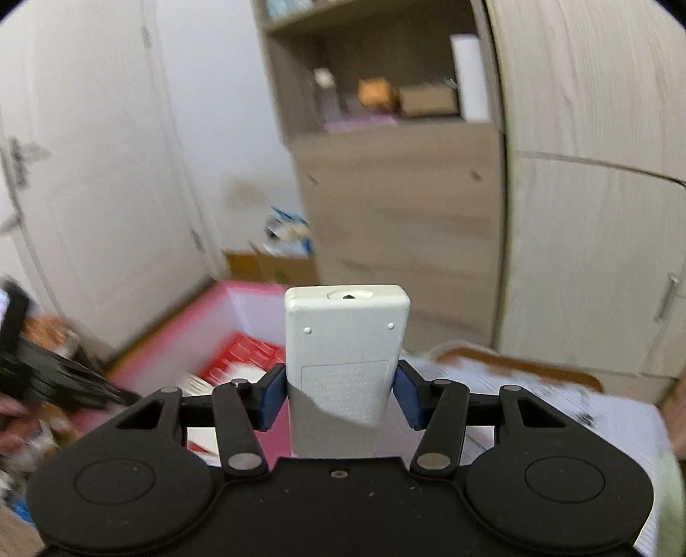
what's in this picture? A black gripper holds a white rectangular plastic device upright in a room with a door, wooden cabinets and a pink-edged box in the background.
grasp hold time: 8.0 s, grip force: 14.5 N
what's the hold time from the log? 8.0 s
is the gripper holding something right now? Yes, it has a white plastic object between its fingers.
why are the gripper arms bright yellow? They aren't yellow, the gripper arms are black.
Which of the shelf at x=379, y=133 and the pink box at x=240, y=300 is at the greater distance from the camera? That would be the shelf.
